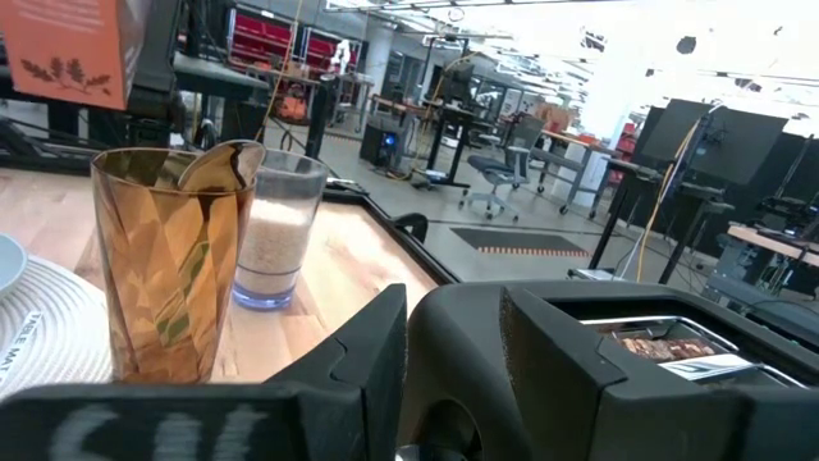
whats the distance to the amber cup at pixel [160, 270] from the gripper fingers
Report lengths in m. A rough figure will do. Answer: 0.20 meters.
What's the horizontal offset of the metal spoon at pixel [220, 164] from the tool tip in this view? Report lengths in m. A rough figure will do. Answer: Left by 0.13 meters.
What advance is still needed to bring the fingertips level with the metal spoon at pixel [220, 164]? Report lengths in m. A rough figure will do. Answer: 0.16 meters.
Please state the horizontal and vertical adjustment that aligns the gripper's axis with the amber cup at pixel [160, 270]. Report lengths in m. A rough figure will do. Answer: Left by 0.16 meters, then down by 0.05 meters.
